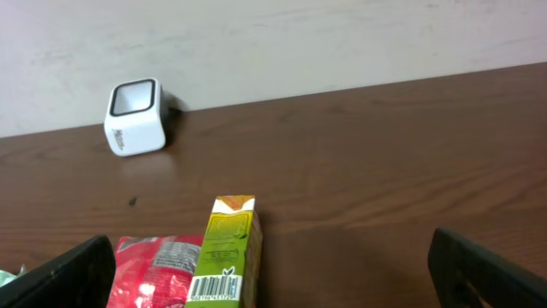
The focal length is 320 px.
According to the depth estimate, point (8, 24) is 530 mm from the camera.
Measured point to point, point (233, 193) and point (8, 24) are 522 mm apart.
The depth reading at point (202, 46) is 557 mm.
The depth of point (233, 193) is 387 mm.
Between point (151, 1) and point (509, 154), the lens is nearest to point (509, 154).
